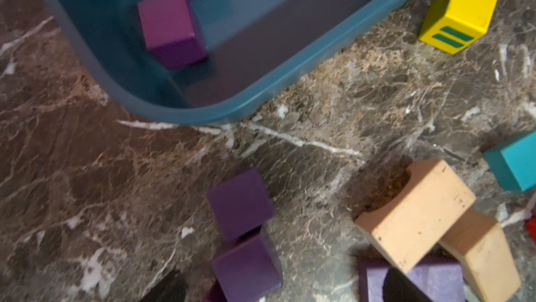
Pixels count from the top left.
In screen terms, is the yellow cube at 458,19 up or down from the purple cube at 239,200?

Up

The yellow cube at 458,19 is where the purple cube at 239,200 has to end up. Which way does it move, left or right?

Right

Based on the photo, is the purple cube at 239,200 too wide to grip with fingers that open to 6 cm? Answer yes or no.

No

